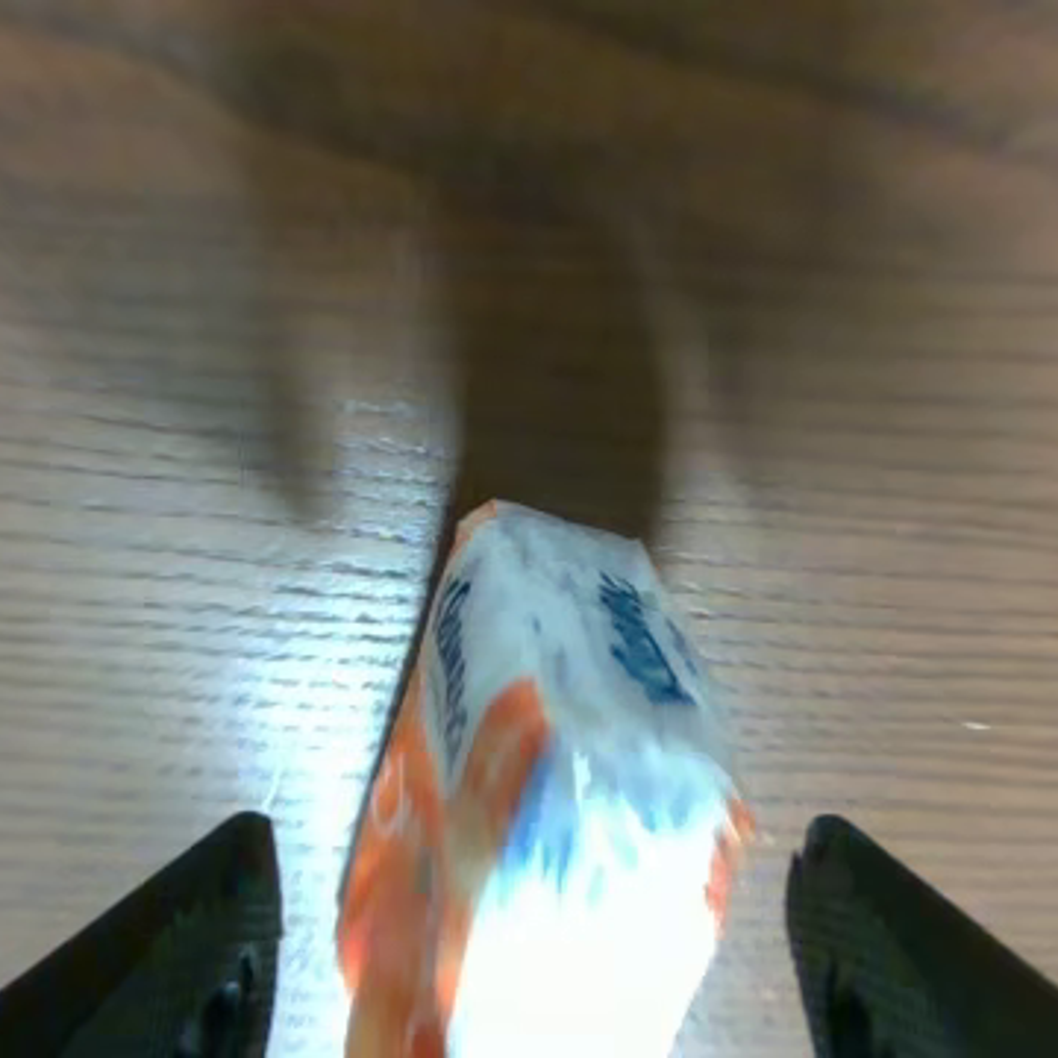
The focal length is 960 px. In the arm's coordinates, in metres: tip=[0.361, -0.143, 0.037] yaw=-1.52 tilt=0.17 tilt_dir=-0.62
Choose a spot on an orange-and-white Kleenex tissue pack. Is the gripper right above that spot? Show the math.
Orange-and-white Kleenex tissue pack: at (556, 821)
Going straight down, the gripper lands at: (517, 867)
Error right in the picture ~ 0.002 m
Error up in the picture ~ 0.015 m
Picture right, in the arm's axes = (cos(yaw), sin(yaw)) = (cos(-1.52), sin(-1.52)) = (0.051, -0.999)
Picture up, in the arm's axes = (-sin(yaw), cos(yaw)) = (0.999, 0.051)
Move = error right * picture right + error up * picture up = 0.002 * (0.051, -0.999) + 0.015 * (0.999, 0.051) = (0.015, -0.001) m
Goal = tip + move = (0.361, -0.143) + (0.015, -0.001) = (0.376, -0.144) m
Distance to move = sqrt(0.015**2 + (-0.001)**2) = 0.015 m
Lined up (within 0.02 m)? 0.015 < 0.02, so yes
